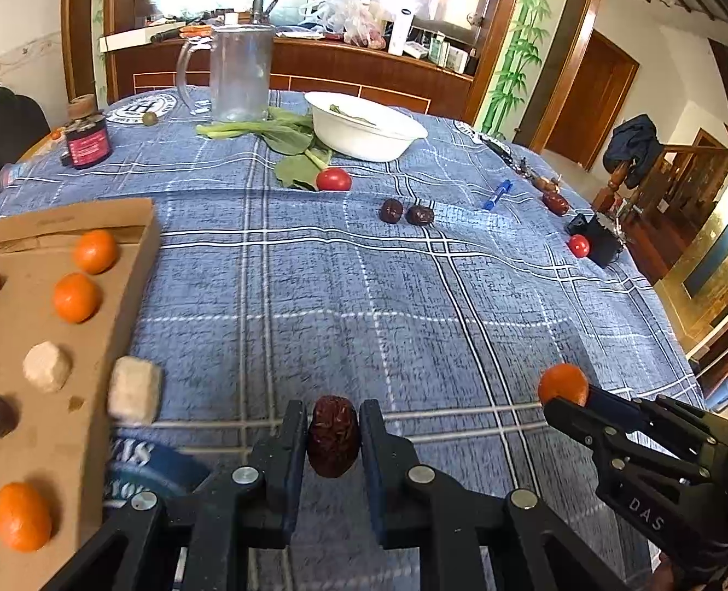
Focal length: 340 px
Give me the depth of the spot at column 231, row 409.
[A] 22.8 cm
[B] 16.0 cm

B

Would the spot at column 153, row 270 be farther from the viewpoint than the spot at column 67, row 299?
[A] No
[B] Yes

B

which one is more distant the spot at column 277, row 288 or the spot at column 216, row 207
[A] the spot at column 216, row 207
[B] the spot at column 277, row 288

A

